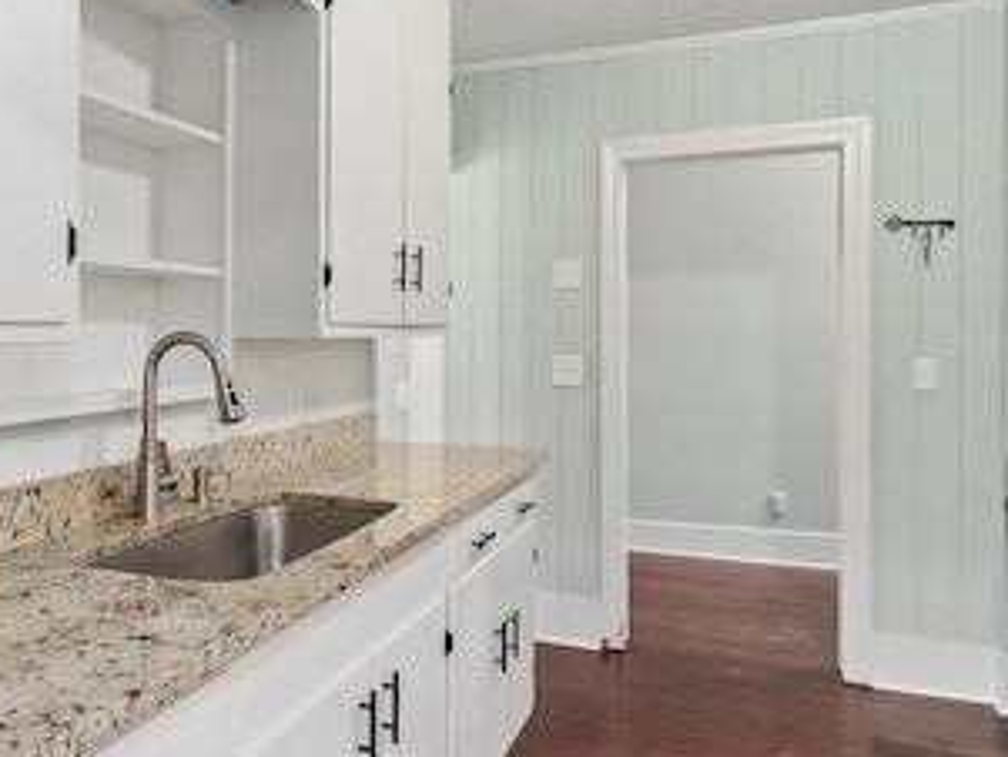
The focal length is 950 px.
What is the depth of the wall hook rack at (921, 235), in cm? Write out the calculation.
Edges: (883, 227), (956, 227)
Real span ≈ 26.4 cm
Apparent span = 956 − 883 = 73 px
Distance from the camera = focal length × real span / apparent span = 950 × 26.4 / 73 = 343.6 cm
